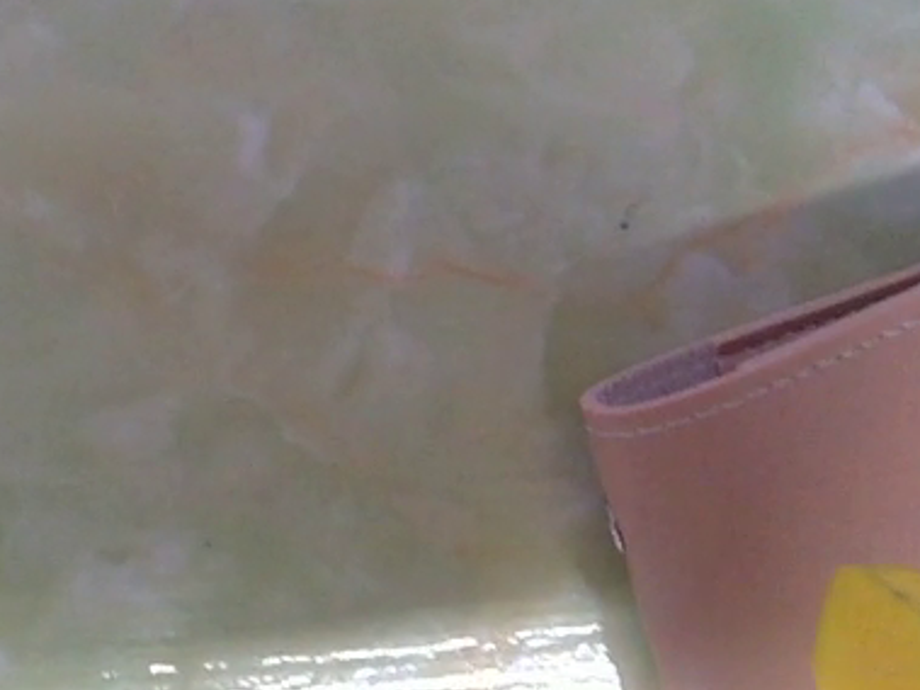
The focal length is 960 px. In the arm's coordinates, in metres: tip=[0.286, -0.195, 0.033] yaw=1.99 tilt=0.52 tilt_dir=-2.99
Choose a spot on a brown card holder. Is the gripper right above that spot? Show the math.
Brown card holder: at (909, 421)
Spot straight below the gripper: (315, 494)
Gap right in the image: about 0.066 m
Gap up in the image: about 0.011 m
Image right, in the arm's axes = (cos(yaw), sin(yaw)) = (cos(1.99), sin(1.99)) = (-0.407, 0.913)
Image up, in the arm's axes = (-sin(yaw), cos(yaw)) = (-0.913, -0.407)
Move = gap right * image right + gap up * image up = 0.066 * (-0.407, 0.913) + 0.011 * (-0.913, -0.407) = (-0.037, 0.056) m
Goal = tip + move = (0.286, -0.195) + (-0.037, 0.056) = (0.249, -0.139) m
Length of the move = sqrt((-0.037)^2 + 0.056^2) = 0.067 m
Lined up (within 0.02 m)? 0.067 >= 0.02, so no
